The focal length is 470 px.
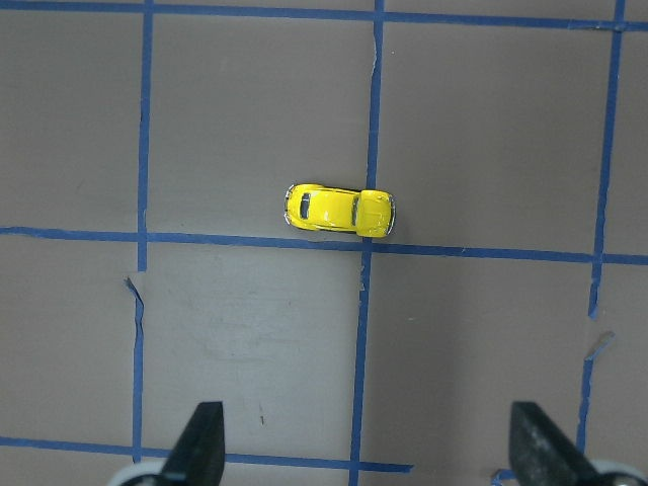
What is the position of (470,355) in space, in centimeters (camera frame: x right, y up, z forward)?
(15.4, -11.9, 50.3)

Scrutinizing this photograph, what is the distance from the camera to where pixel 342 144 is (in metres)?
0.494

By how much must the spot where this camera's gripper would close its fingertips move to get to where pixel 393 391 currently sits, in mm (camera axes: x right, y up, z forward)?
(60, -101, 348)

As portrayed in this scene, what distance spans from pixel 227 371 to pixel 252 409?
0.166 ft

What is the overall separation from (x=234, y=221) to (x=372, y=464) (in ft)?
0.998

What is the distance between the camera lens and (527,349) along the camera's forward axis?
501 millimetres

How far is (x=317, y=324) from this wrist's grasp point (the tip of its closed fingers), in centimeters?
34.8

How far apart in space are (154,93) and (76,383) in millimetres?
327

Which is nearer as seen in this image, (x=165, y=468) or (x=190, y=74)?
(x=165, y=468)

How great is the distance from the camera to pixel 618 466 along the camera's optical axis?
505 millimetres

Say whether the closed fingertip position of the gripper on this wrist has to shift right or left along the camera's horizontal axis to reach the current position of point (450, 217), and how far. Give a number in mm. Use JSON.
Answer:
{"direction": "right", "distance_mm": 118}

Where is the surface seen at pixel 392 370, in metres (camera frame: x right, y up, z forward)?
(0.071, -0.135, 0.507)

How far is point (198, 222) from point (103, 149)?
12.7 cm

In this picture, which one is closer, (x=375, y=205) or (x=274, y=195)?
(x=375, y=205)

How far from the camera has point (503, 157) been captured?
1.605 ft

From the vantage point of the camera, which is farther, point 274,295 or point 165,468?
point 274,295

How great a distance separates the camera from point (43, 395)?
51.9cm

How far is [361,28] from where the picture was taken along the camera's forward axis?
48.5 centimetres

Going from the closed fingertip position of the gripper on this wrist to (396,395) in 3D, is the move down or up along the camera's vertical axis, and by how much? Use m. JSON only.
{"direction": "down", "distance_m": 0.106}

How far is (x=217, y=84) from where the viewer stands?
1.617 ft

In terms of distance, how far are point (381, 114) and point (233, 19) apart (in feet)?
0.599

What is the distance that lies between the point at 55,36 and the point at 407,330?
1.597ft

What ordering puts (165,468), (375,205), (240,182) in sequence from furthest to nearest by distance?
(240,182) → (375,205) → (165,468)

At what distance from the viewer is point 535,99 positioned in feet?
1.589

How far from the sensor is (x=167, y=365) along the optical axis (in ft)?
1.685

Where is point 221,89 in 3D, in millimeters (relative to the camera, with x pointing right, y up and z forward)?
(-111, 163, 493)

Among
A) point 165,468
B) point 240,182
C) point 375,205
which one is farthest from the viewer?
point 240,182
